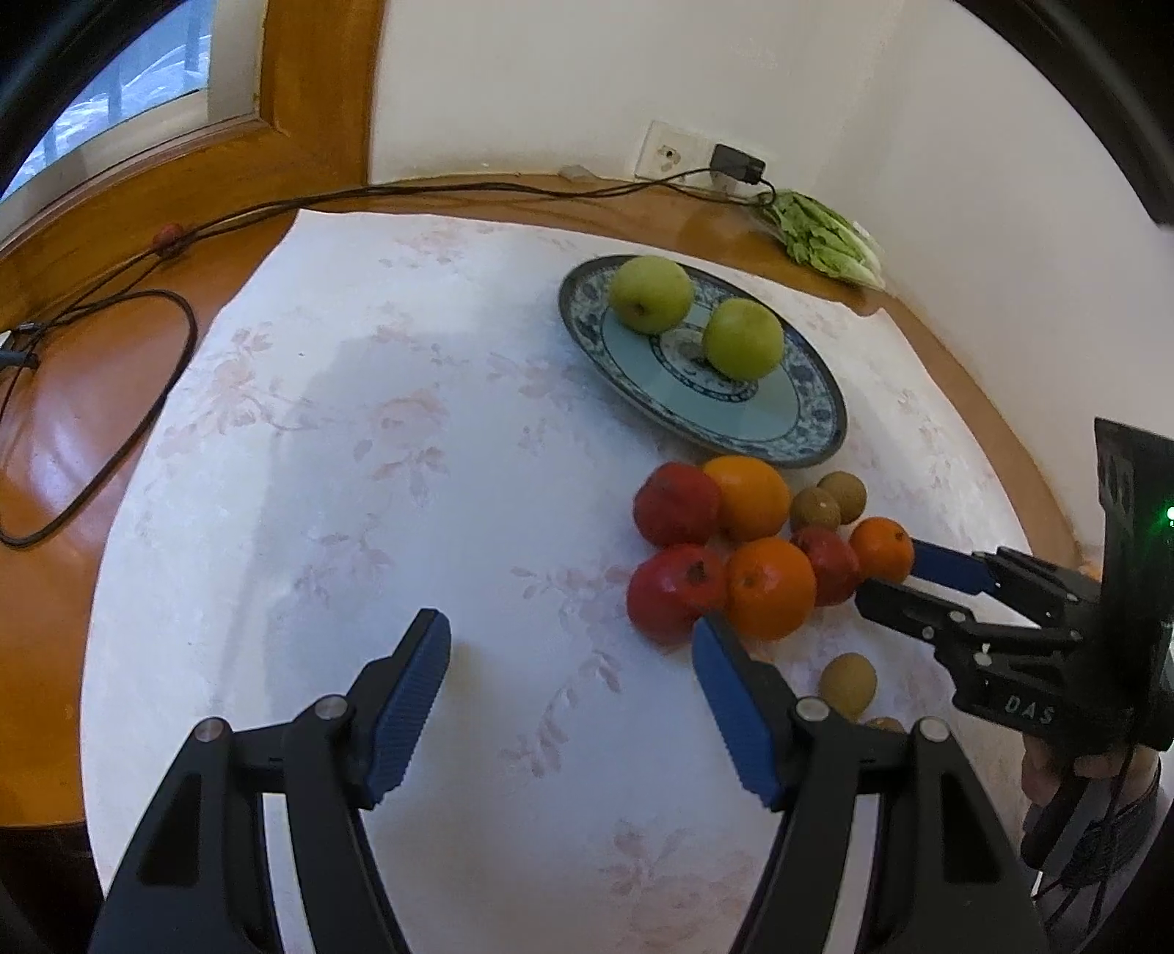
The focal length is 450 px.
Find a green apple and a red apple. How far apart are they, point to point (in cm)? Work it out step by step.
Green apple: at (650, 293), depth ≈ 20.9 cm
Red apple: at (674, 588), depth ≈ 12.7 cm
Difference across the image ≈ 13.1 cm
Depth difference = 20.9 − 12.7 = 8.2 cm
Straight-line distance = √(difference across the image² + depth difference²) = √(13.1² + 8.2²) = 15.5 cm
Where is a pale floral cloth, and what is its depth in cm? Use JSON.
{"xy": [389, 432], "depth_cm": 16.4}
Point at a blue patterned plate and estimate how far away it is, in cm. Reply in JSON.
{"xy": [789, 419], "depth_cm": 22.7}
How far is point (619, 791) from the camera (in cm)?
11.5
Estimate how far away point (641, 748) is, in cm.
12.4
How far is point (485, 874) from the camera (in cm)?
9.2
